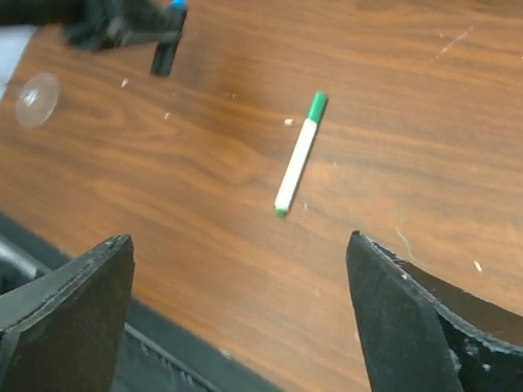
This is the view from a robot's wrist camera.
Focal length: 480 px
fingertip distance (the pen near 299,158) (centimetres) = 31
